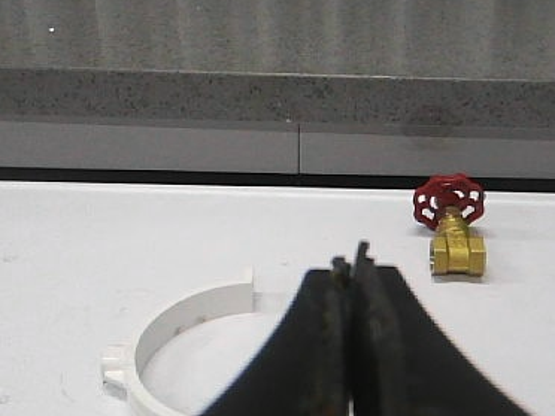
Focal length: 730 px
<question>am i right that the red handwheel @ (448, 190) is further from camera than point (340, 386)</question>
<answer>yes</answer>
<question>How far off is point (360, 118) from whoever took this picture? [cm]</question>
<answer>57.3 cm</answer>
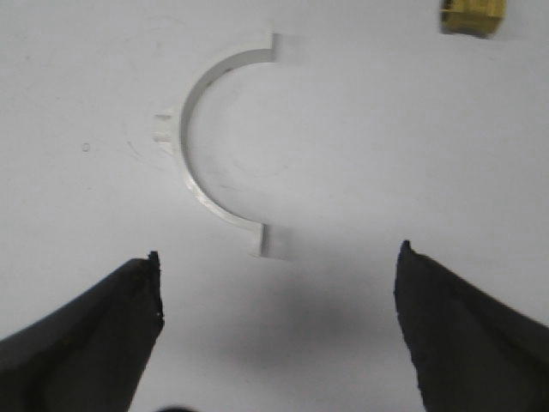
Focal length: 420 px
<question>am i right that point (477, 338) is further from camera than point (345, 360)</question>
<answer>no</answer>
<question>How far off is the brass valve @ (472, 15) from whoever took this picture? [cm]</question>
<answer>28.0 cm</answer>
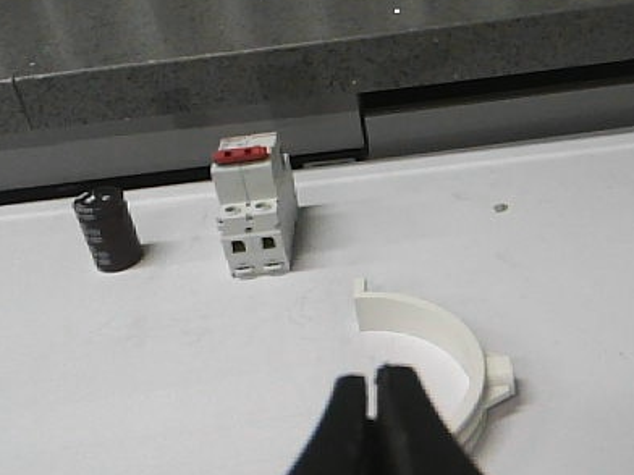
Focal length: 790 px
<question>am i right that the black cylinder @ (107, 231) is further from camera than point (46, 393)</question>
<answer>yes</answer>
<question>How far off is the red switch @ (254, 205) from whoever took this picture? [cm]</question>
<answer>46.0 cm</answer>
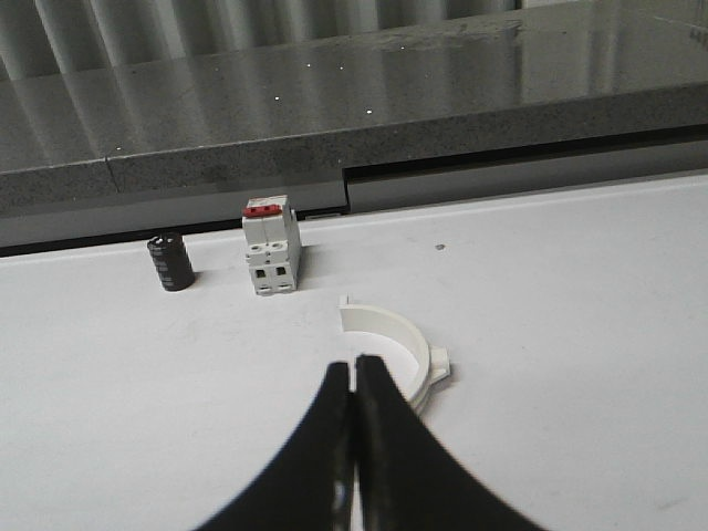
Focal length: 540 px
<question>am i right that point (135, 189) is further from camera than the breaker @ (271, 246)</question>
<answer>yes</answer>
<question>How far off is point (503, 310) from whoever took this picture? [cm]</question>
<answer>40.9 cm</answer>
